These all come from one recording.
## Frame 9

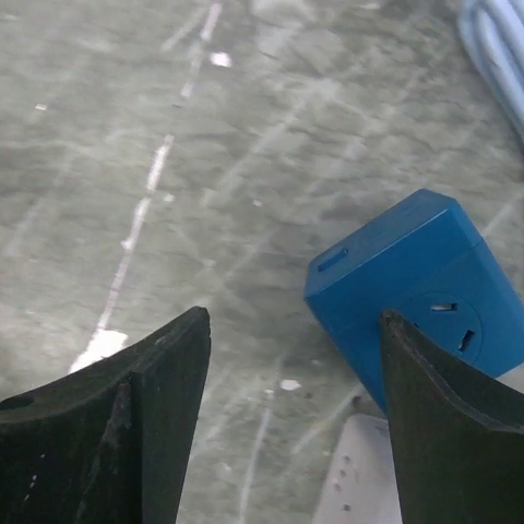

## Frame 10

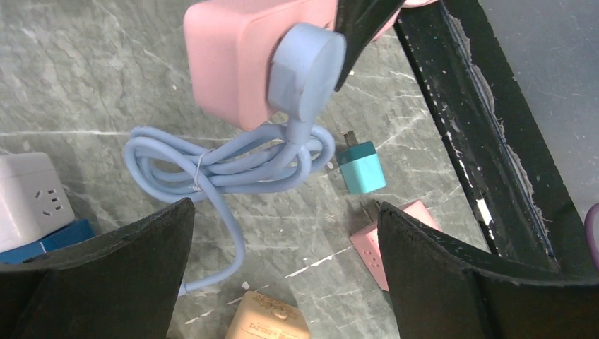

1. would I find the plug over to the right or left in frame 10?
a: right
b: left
b
